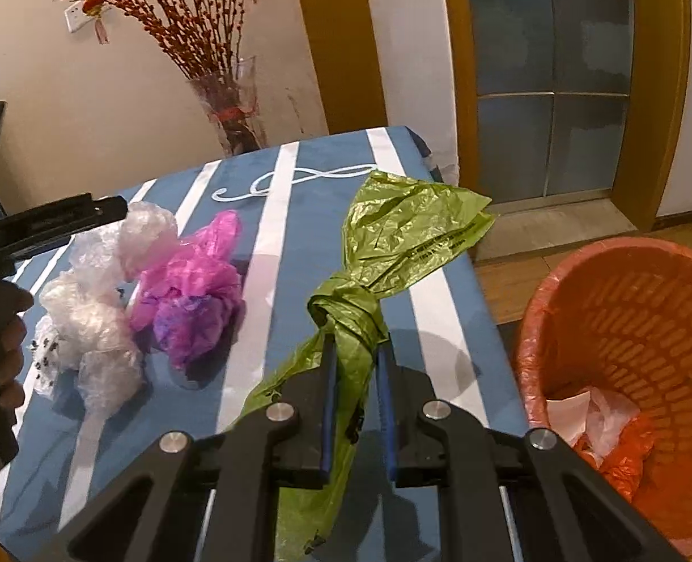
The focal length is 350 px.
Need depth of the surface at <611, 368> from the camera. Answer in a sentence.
The surface at <611, 368> has a depth from the camera of 334 millimetres.
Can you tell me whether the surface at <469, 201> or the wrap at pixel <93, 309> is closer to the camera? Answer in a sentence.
Of the surface at <469, 201> and the wrap at pixel <93, 309>, the one in front from the camera's view is the surface at <469, 201>.
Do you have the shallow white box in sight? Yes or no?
no
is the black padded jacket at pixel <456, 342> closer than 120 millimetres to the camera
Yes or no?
There isn't a black padded jacket in this view.
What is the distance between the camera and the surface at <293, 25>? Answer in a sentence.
The distance from the camera to the surface at <293, 25> comes out to 676 millimetres.
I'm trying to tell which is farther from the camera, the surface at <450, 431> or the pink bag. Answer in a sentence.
Of the two, the surface at <450, 431> and the pink bag, the farther is the pink bag.
